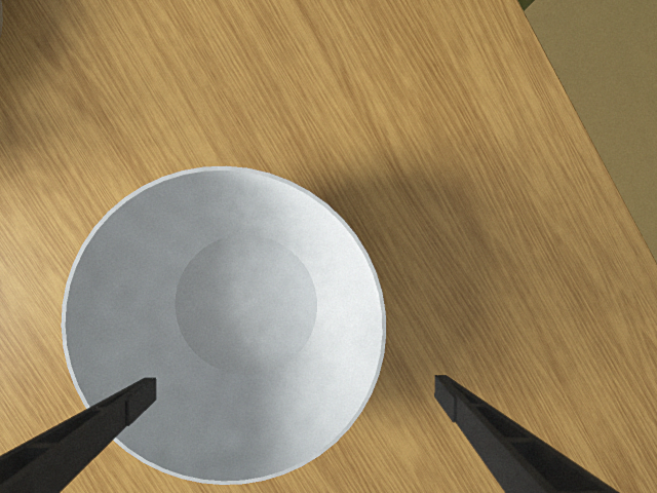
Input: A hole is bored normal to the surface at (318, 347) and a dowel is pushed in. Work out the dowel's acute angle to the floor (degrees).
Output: 54°
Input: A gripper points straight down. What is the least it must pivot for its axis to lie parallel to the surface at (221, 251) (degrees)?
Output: 90°
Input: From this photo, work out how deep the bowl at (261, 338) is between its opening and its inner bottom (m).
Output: 0.05 meters
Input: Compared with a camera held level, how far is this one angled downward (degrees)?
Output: 86°
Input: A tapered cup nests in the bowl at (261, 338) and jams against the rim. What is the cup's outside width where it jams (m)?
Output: 0.14 meters
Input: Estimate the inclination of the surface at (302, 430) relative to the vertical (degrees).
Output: 22°
